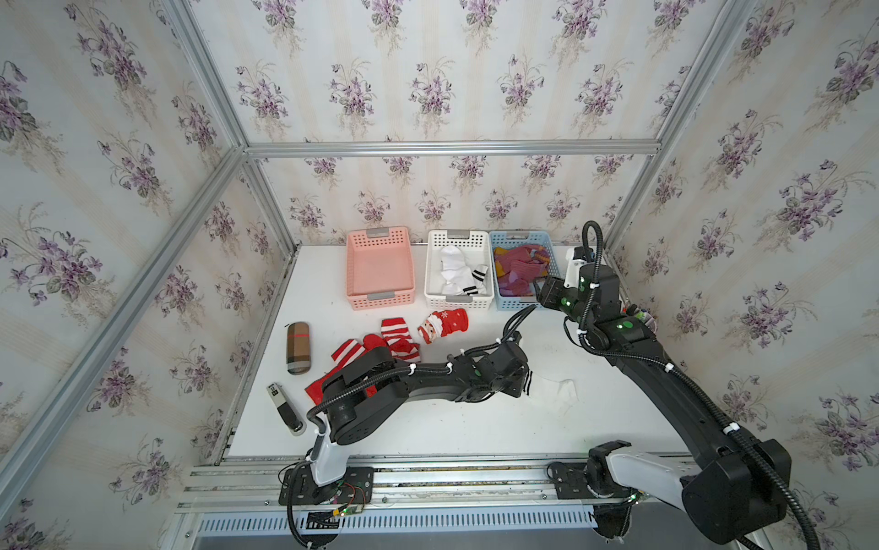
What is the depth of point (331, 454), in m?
0.55
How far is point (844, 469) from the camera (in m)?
0.56
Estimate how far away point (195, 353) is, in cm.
78.7
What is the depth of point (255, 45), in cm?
78.2
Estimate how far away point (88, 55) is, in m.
0.55
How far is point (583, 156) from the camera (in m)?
1.02
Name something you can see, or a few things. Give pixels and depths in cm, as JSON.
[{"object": "brown plaid glasses case", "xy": [298, 358], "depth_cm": 90.8}, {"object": "aluminium base rail", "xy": [402, 483], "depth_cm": 75.5}]
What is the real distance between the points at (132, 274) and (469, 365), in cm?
65.7
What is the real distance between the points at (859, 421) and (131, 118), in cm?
137.5
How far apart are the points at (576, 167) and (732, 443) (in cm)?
84.8
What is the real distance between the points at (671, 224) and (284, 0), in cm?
111.3
